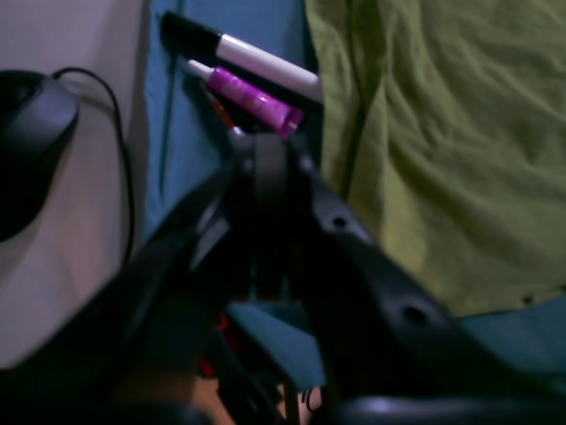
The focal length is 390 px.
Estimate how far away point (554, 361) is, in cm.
27.4
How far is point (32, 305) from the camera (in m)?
0.229
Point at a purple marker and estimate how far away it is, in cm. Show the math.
Pixel: (276, 112)
Endpoints: (207, 66), (296, 127)
Size in the image = sqrt((296 - 207)^2 + (127 - 66)^2) = 108 px
Real size ≈ 7.4 cm
Depth = focal length * real size / size in the image = 390 * 7.4 / 108 = 26.7 cm
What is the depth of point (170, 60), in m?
0.269
